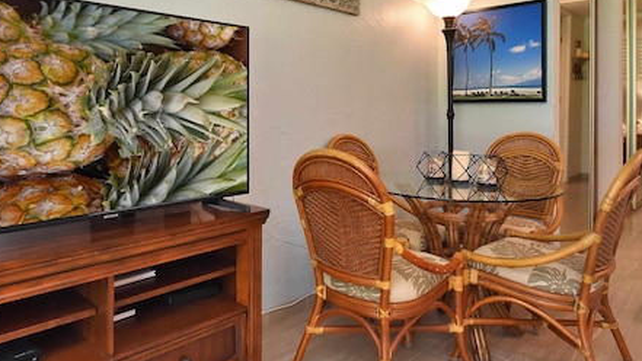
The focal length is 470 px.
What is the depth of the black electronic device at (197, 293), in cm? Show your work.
Edges: (166, 301), (222, 285)
Physical span ≈ 22.0 cm
Span in pixels = sqrt((222 - 166)^2 + (301 - 285)^2) = 58 px
Distance = focal length * physical span / span in pixels = 470 * 22.0 / 58 = 178.3 cm
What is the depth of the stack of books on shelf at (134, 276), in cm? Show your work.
Edges: (113, 283), (156, 271)
Physical span ≈ 14.7 cm
Span in pixels = sqrt((156 - 113)^2 + (283 - 271)^2) = 45 px
Distance = focal length * physical span / span in pixels = 470 * 14.7 / 45 = 153.5 cm
